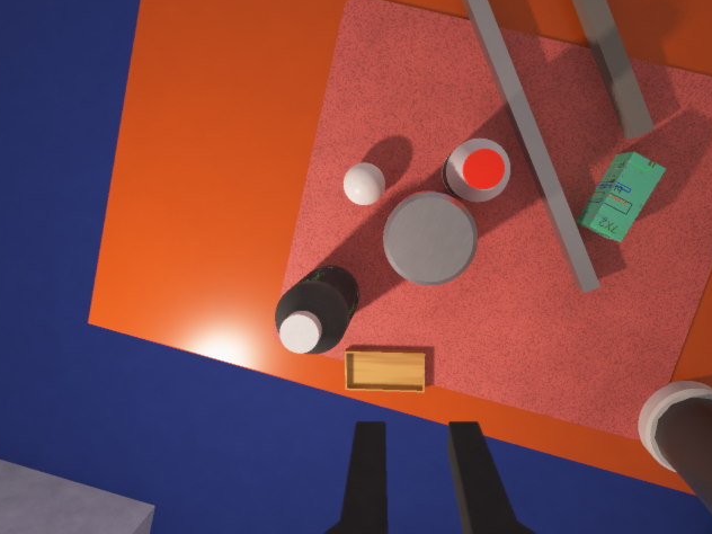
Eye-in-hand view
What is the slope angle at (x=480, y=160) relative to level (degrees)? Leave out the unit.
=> 0
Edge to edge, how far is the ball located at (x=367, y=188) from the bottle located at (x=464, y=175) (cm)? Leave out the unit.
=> 5.5
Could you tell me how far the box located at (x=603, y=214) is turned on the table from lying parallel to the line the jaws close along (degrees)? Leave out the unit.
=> 62
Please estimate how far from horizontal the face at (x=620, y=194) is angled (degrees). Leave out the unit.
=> 0
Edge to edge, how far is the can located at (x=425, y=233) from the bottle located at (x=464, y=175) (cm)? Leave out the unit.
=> 0.4
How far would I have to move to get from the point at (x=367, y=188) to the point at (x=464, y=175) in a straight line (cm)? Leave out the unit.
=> 11.0
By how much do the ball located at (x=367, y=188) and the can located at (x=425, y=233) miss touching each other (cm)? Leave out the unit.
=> 1.8
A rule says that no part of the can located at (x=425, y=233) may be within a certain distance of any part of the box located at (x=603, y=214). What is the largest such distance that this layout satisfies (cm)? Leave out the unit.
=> 10.6
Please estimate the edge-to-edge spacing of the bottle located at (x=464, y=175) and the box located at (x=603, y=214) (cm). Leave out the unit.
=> 8.8
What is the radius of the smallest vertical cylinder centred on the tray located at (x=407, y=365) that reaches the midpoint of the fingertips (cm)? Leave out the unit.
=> 12.5
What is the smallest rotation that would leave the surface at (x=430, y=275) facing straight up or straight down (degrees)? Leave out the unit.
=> 1
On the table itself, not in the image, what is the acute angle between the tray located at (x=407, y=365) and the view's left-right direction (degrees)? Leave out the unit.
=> 0
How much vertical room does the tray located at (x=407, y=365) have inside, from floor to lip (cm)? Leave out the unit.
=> 0.8
